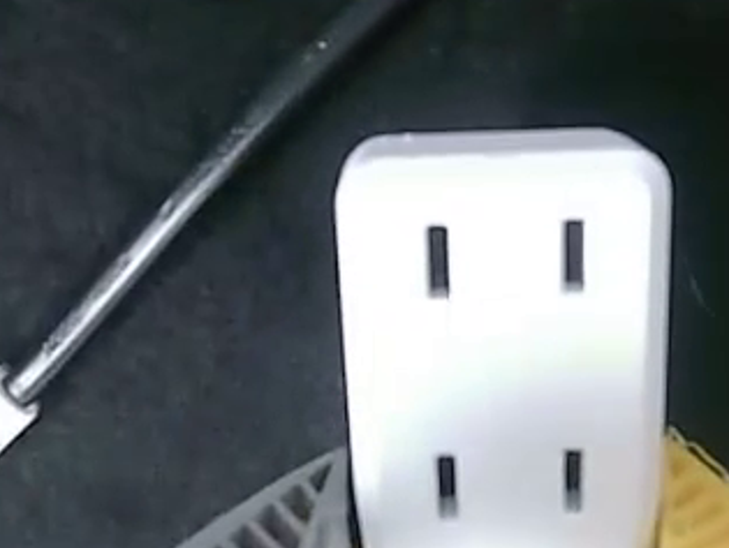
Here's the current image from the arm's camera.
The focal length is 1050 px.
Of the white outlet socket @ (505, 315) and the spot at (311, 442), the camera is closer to the white outlet socket @ (505, 315).
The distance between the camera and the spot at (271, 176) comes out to 14.0cm.
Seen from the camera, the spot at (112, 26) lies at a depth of 13.9cm.
